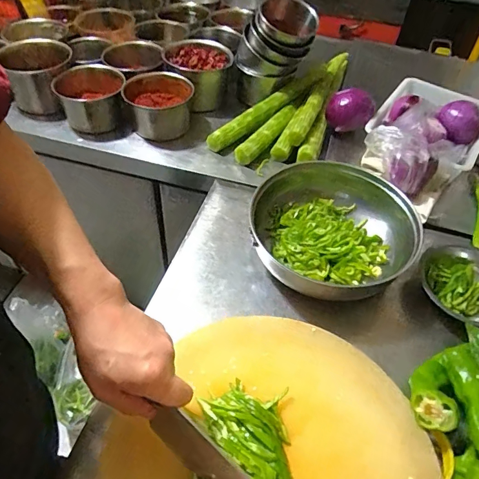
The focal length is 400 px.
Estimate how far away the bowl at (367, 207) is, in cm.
65.6
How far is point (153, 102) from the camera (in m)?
0.842
